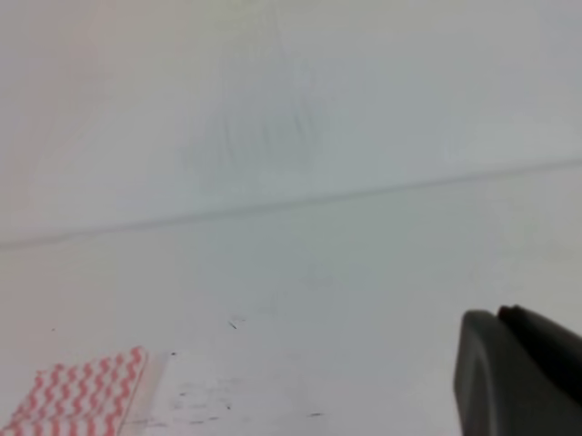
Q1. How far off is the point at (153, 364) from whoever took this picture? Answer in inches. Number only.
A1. 19.1

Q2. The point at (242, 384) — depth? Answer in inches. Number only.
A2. 17.2

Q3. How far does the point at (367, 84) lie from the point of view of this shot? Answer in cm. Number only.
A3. 67.5

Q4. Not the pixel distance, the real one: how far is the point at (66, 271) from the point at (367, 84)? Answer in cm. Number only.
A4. 44.9

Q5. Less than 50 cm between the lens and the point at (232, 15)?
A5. No

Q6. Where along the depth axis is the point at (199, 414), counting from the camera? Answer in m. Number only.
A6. 0.414

